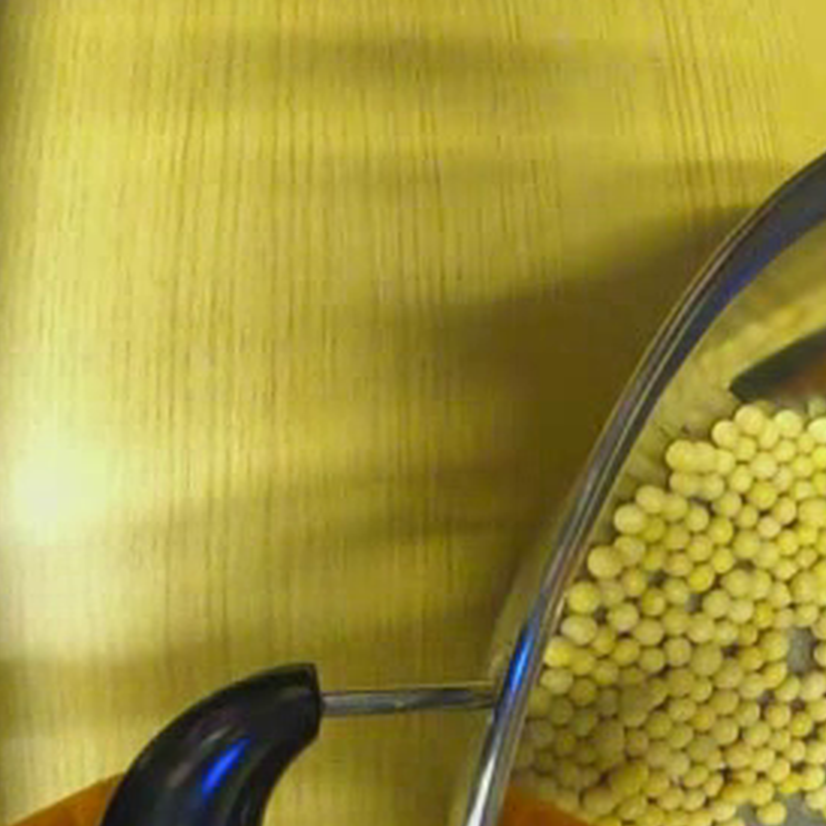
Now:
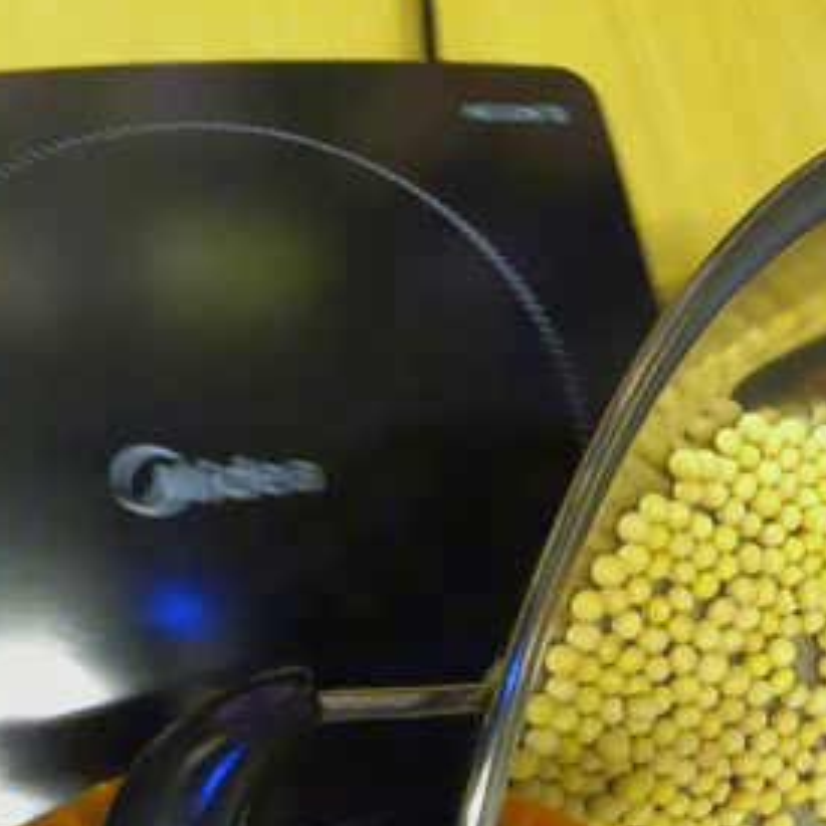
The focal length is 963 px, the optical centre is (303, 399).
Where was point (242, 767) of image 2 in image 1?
on the gripper
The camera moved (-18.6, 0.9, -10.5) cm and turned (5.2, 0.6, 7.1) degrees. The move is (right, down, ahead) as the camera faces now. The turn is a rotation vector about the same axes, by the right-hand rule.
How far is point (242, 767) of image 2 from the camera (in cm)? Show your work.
Match in image 1: it moves with the camera, so can't triangulate
Depth by eye: about 11.1 cm
